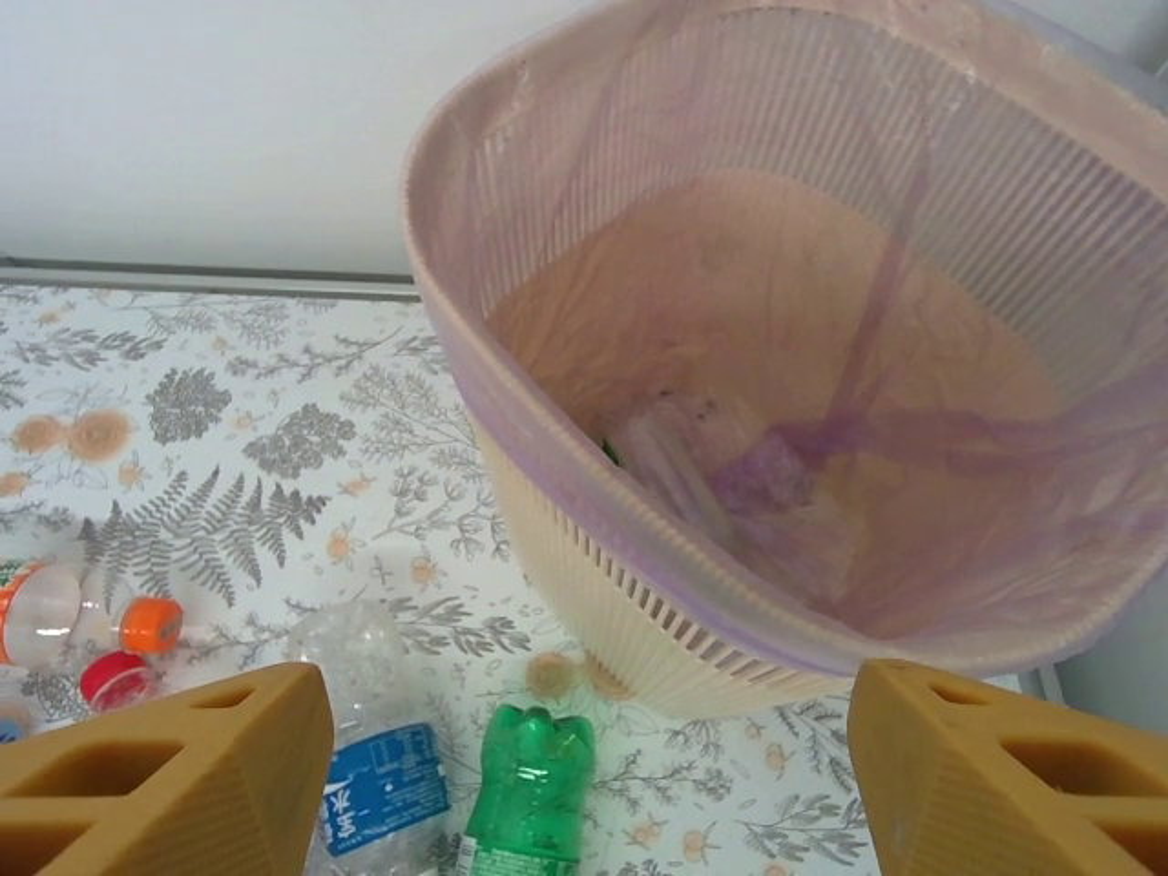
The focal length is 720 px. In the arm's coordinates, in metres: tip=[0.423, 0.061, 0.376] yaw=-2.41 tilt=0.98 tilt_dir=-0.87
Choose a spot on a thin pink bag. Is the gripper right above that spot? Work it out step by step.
Thin pink bag: pixel (949, 455)
Spot straight below the gripper: (556, 806)
Gap right in the image ≈ 0.205 m
Gap up in the image ≈ 0.164 m
Image right, in the arm's axes = (cos(yaw), sin(yaw)) = (cos(-2.41), sin(-2.41)) = (-0.744, -0.668)
Image up, in the arm's axes = (-sin(yaw), cos(yaw)) = (0.668, -0.744)
Move = gap right · image right + gap up · image up = 0.205 · (-0.744, -0.668) + 0.164 · (0.668, -0.744) = (-0.043, -0.259) m
New position = tip + move = (0.423, 0.061) + (-0.043, -0.259) = (0.380, -0.198) m
Distance to move = √((-0.043)² + (-0.259)²) = 0.263 m
Lined up (within 0.02 m)? 0.263 ≥ 0.02, so no
